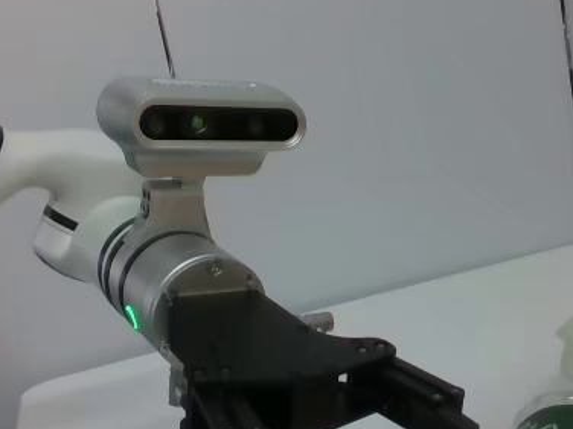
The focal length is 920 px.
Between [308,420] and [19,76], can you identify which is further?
[19,76]

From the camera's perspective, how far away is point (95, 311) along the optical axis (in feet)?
2.918

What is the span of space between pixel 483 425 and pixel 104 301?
1.387ft

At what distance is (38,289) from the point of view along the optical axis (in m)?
0.875

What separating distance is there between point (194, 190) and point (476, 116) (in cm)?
52.1

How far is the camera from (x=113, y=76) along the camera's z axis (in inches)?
33.73

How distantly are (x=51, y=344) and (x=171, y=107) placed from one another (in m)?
0.525

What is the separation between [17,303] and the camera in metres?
0.873

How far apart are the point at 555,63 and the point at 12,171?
60.4 centimetres

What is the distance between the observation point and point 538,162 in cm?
95.7

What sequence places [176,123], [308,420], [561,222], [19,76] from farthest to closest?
[561,222]
[19,76]
[176,123]
[308,420]

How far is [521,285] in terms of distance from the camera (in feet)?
2.882

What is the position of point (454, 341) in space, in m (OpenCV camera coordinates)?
(0.140, 0.106, 0.760)

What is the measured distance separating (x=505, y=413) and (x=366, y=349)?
0.259 meters

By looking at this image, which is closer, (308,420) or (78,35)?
(308,420)

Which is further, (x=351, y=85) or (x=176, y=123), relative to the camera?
(x=351, y=85)

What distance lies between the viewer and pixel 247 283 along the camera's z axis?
45.0 cm

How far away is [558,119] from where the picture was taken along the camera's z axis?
3.126ft

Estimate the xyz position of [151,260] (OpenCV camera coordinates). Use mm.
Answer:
(-66, 23, 456)

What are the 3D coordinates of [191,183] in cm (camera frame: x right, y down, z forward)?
(-4.9, -1.6, 47.6)

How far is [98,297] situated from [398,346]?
29.7 cm

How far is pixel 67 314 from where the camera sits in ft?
2.903

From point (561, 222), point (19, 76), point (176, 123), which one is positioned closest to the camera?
point (176, 123)
